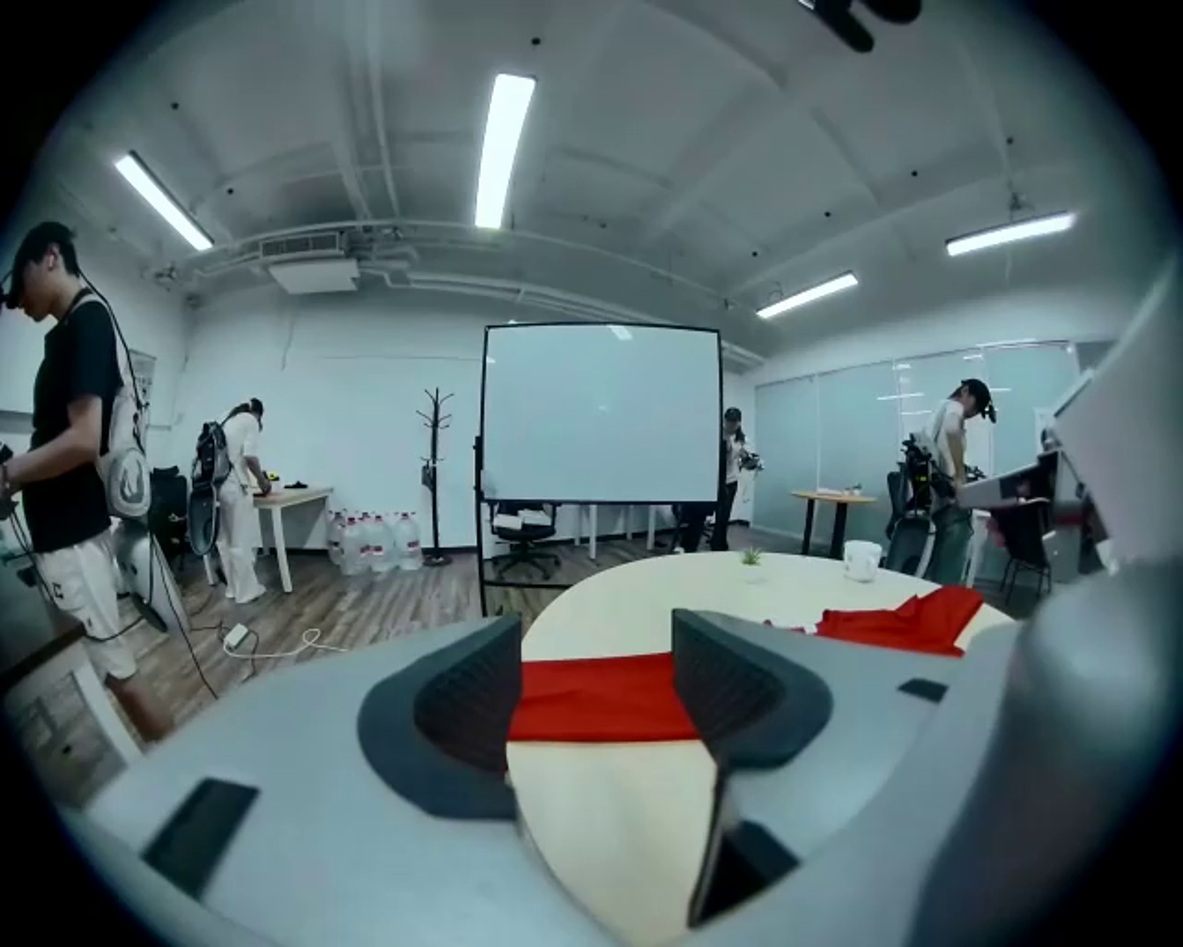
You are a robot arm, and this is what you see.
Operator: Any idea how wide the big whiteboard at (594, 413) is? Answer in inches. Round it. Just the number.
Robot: 46
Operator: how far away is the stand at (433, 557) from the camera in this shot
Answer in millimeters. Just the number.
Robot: 2566
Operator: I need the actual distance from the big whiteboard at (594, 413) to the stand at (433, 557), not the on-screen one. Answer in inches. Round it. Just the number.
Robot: 93
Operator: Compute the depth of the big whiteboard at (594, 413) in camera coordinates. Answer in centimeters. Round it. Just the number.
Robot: 130
